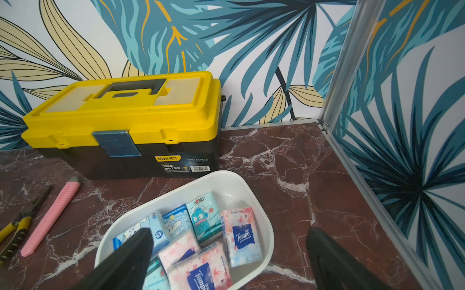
side-to-side offset of the storage box near (134, 127) from fingertips
It comes to 0.16 m to the left.
Looking down the gripper's axis, how far ahead of the tips is the storage box near (134, 127)?
Roughly 0.20 m ahead of the tips.
